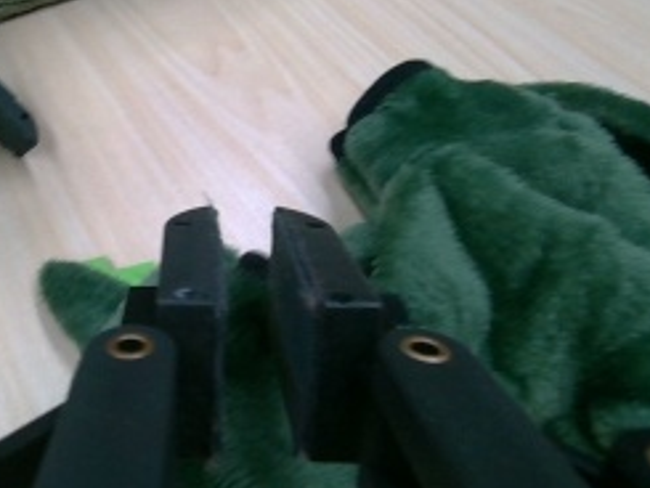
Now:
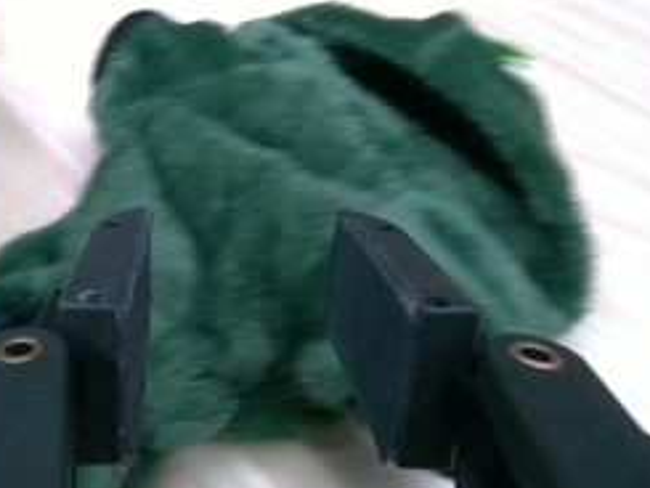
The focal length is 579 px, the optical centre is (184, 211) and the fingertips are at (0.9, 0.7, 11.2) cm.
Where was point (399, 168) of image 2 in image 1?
out of view
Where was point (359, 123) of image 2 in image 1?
out of view
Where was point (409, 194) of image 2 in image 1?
out of view
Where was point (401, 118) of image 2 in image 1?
out of view
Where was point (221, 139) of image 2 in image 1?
[531, 193]
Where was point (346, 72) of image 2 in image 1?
[628, 154]
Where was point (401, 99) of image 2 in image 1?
out of view
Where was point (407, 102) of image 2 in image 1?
out of view
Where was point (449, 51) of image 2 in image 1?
out of view
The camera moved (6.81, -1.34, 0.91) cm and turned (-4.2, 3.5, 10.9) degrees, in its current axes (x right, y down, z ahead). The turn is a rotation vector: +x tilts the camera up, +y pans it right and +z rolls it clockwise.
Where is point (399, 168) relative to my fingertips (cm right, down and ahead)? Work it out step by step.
Match in image 1: out of view, so can't triangulate
Estimated depth ≈ 15.5 cm
Right of the camera = (x - centre x) × depth / focal length = (399 - 184) × 15.5 / 579 = 5.8 cm
Down from the camera = (y - centre y) × depth / focal length = (168 - 211) × 15.5 / 579 = -1.2 cm
Offset = (right, down, depth) - fingertips = (5.8, -1.2, 15.5) - (0.9, 0.7, 11.2) = (4.9, -1.9, 4.3) cm
Between the fingers? no
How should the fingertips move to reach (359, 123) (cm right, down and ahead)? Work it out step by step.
Match in image 1: out of view, so can't triangulate
Estimated depth ≈ 15.6 cm
Right of the camera = (x - centre x) × depth / focal length = (359 - 184) × 15.6 / 579 = 4.7 cm
Down from the camera = (y - centre y) × depth / focal length = (123 - 211) × 15.6 / 579 = -2.4 cm
Offset = (right, down, depth) - fingertips = (4.7, -2.4, 15.6) - (0.9, 0.7, 11.2) = (3.8, -3.1, 4.4) cm
Between the fingers? no
